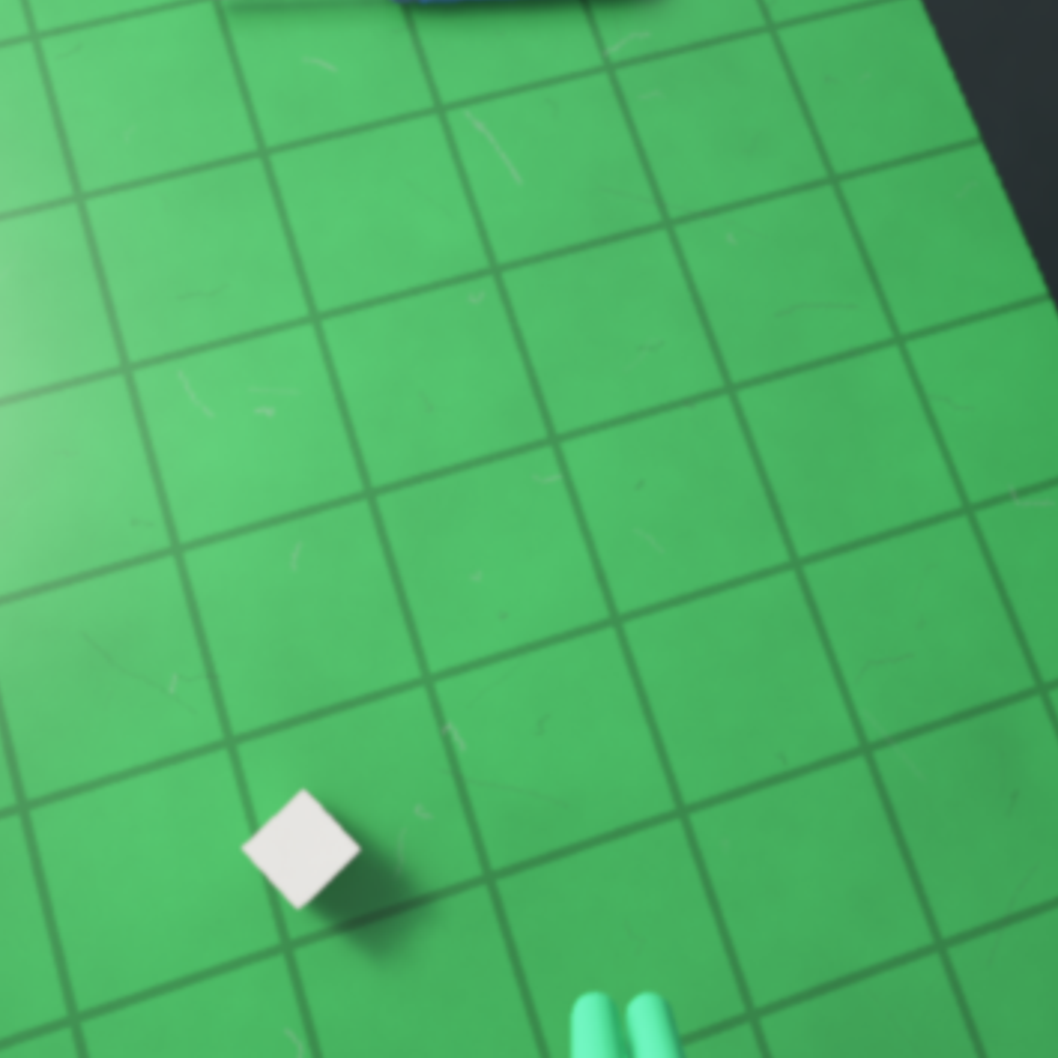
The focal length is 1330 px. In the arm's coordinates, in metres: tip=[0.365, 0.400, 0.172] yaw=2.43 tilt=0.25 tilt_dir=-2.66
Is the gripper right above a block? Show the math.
Block: at (303, 850)
Where the gripper would land: (497, 942)
Offset right in the picture: about -0.047 m
Offset up in the picture: about 0.021 m
Picture right, in the arm's axes = (cos(yaw), sin(yaw)) = (cos(2.43), sin(2.43)) = (-0.757, 0.653)
Picture up, in the arm's axes = (-sin(yaw), cos(yaw)) = (-0.653, -0.757)
Move = offset right * picture right + offset up * picture up = -0.047 * (-0.757, 0.653) + 0.021 * (-0.653, -0.757) = (0.022, -0.047) m
Goal = tip + move = (0.365, 0.400) + (0.022, -0.047) = (0.387, 0.353) m
Distance to move = sqrt(0.022^2 + (-0.047)^2) = 0.052 m
Lined up (within 0.02 m)? 0.052 >= 0.02, so no
